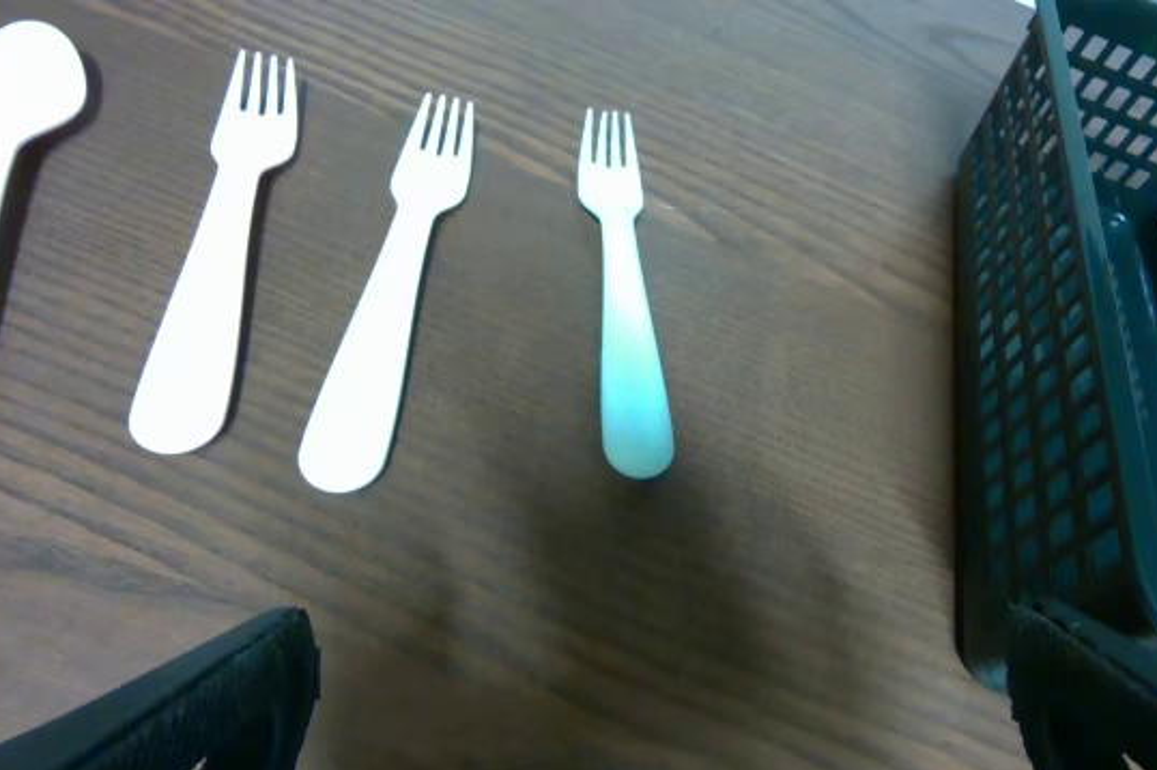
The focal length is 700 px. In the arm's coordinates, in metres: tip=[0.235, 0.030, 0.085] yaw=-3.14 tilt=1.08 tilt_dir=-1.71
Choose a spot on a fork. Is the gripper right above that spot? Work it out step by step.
Fork: pixel (181, 401)
Where the gripper would land: (569, 740)
Error right in the picture ≈ -0.116 m
Error up in the picture ≈ 0.079 m
Picture right, in the arm's axes = (cos(yaw), sin(yaw)) = (cos(-3.14), sin(-3.14)) = (-1.000, -0.002)
Picture up, in the arm's axes = (-sin(yaw), cos(yaw)) = (0.002, -1.000)
Move = error right × picture right + error up × picture up = -0.116 × (-1.000, -0.002) + 0.079 × (0.002, -1.000) = (0.116, -0.079) m
New position = tip + move = (0.235, 0.030) + (0.116, -0.079) = (0.351, -0.049) m
Length of the move = √(0.116² + (-0.079)²) = 0.140 m
Lined up (within 0.02 m)? 0.140 ≥ 0.02, so no
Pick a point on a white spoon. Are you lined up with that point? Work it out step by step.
White spoon: pixel (33, 65)
Where the gripper would land: (569, 740)
Error right in the picture ≈ -0.203 m
Error up in the picture ≈ 0.195 m
Picture right, in the arm's axes = (cos(yaw), sin(yaw)) = (cos(-3.14), sin(-3.14)) = (-1.000, -0.002)
Picture up, in the arm's axes = (-sin(yaw), cos(yaw)) = (0.002, -1.000)
Move = error right × picture right + error up × picture up = -0.203 × (-1.000, -0.002) + 0.195 × (0.002, -1.000) = (0.203, -0.195) m
New position = tip + move = (0.235, 0.030) + (0.203, -0.195) = (0.438, -0.165) m
Length of the move = √(0.203² + (-0.195)²) = 0.281 m
Lined up (within 0.02 m)? 0.281 ≥ 0.02, so no
